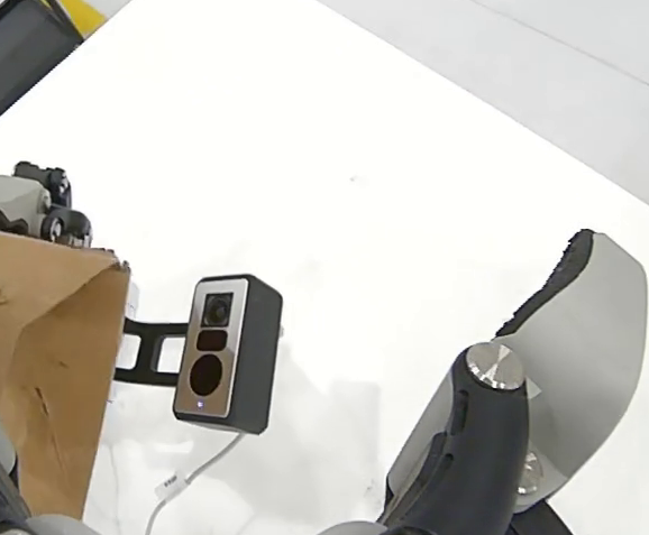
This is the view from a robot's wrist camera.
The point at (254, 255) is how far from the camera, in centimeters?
50.5

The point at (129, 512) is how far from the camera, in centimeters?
45.0

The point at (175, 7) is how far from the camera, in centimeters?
61.1

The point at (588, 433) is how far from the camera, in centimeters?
8.5

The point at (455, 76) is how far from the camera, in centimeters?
130.5

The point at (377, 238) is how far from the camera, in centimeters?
49.3

